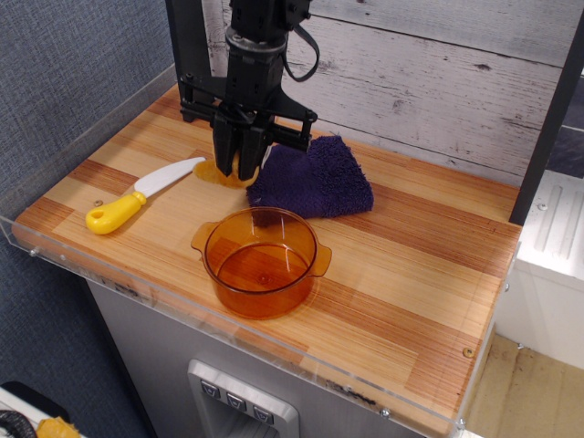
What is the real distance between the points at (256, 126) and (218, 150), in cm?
3.9
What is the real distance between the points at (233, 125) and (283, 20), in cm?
8.5
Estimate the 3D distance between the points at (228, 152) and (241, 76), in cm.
6.6
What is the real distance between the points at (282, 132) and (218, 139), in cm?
4.8
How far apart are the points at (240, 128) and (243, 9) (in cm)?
8.9
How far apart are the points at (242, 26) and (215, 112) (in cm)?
6.9
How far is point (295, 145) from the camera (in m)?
0.402
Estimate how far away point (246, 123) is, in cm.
40.2
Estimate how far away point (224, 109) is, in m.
0.399
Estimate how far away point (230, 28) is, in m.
0.365
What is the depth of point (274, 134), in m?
0.401
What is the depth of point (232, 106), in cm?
40.3
